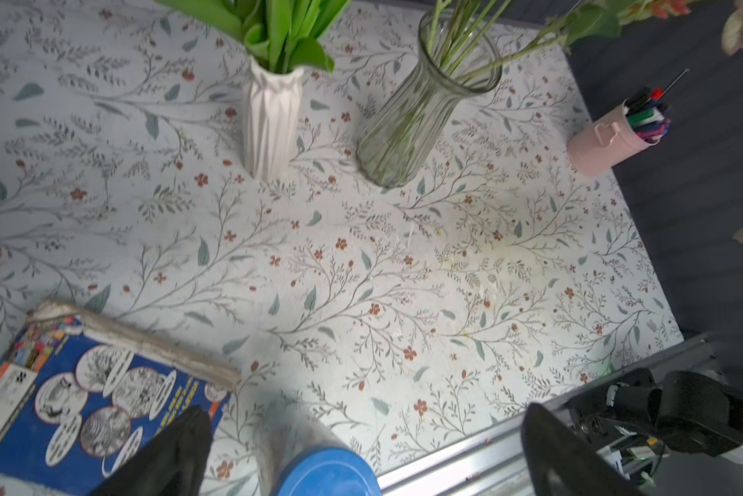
Question: Someone ordered these by distance from the lens, farthest first: the vase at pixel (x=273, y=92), then the blue plastic lid. Is that correct or wrong?
Answer: correct

Question: If a horizontal line swept down the image from its top edge, which would it touch first, the vase or the blue plastic lid?
Answer: the vase

Question: If the true camera distance of the blue plastic lid were mistakenly recorded as the distance of the vase, would the recorded value for the vase be too low or too high?
Answer: too low

Question: If rows were numbered upward starting from the bottom edge, which of the vase or the blue plastic lid would be in a lower-numbered row?
Answer: the blue plastic lid

